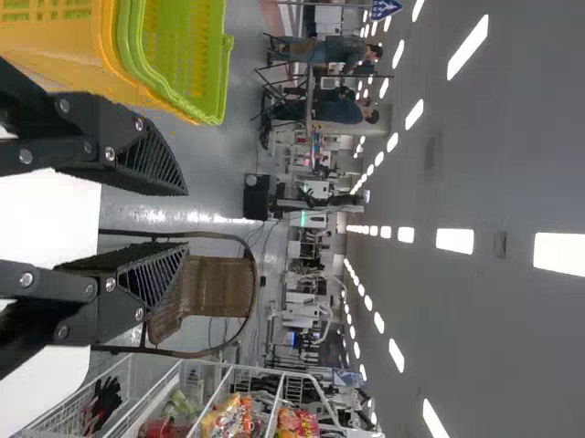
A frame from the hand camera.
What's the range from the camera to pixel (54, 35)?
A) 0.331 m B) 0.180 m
A
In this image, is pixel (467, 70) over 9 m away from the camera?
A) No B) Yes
A
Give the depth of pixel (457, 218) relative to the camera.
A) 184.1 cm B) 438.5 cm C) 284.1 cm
B
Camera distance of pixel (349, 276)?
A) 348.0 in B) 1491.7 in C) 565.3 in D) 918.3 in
A
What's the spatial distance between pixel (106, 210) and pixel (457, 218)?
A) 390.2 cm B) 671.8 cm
A
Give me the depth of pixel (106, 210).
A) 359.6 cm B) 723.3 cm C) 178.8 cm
C
